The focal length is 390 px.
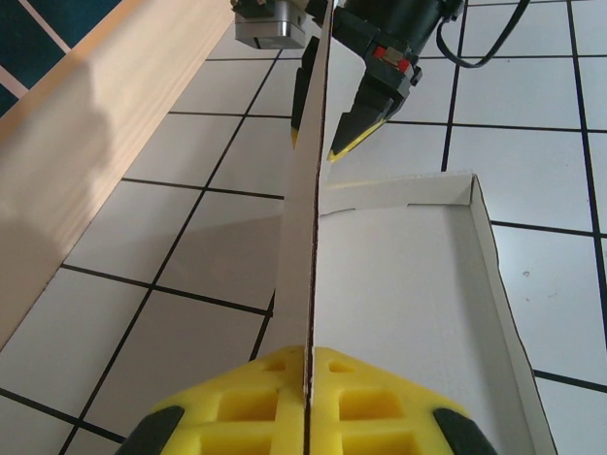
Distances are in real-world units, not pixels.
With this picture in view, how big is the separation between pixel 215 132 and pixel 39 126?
15.2 cm

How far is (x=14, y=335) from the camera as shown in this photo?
0.967 feet

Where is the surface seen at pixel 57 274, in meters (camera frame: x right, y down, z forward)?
(-0.210, 0.040, 0.323)

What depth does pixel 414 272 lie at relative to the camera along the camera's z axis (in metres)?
0.26

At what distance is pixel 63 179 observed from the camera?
0.32 metres

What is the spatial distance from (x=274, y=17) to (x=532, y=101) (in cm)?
23.5

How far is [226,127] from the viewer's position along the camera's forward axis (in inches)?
15.46

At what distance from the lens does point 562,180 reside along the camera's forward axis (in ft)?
0.92

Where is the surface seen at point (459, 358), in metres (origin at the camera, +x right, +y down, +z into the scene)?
(0.092, 0.077, 0.225)

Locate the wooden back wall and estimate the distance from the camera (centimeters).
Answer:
(87,140), 33.7 centimeters

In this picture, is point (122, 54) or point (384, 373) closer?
point (384, 373)

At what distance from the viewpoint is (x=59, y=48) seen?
0.994ft

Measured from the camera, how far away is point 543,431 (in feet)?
0.65

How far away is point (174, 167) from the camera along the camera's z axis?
0.37 meters

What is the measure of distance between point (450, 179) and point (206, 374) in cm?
21.4

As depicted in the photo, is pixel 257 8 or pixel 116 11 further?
pixel 116 11

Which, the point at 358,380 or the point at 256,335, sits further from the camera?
the point at 256,335

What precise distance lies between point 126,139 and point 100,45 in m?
0.09
